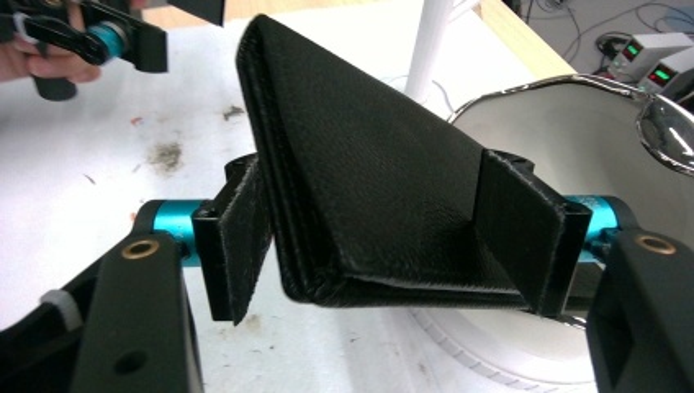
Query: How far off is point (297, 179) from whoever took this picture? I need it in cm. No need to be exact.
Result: About 7 cm.
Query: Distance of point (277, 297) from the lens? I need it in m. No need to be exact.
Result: About 0.21 m.
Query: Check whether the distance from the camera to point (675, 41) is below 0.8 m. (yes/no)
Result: No.
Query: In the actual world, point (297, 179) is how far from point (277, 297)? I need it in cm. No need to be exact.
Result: About 16 cm.
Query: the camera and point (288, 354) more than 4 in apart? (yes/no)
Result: Yes.
